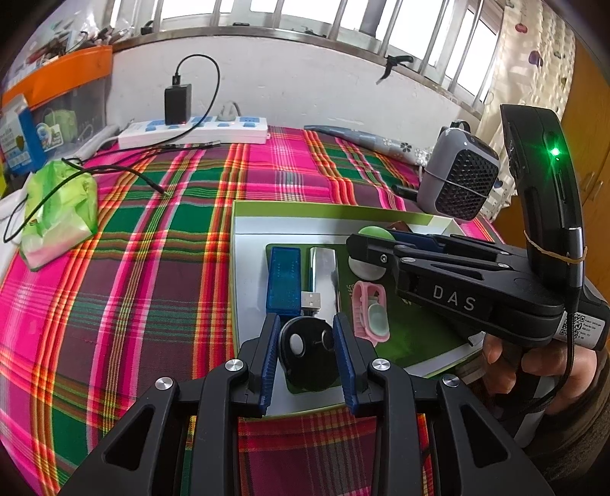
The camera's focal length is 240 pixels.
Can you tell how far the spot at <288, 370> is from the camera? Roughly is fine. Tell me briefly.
From the viewpoint of this photo, the spot at <288, 370> is 10 cm away.
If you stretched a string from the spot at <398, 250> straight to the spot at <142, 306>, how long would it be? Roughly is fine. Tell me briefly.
The Euclidean distance from the spot at <398, 250> to the spot at <142, 306> measures 17 cm.
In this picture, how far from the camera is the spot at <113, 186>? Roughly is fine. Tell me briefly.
The camera sees the spot at <113, 186> at a depth of 20 cm.
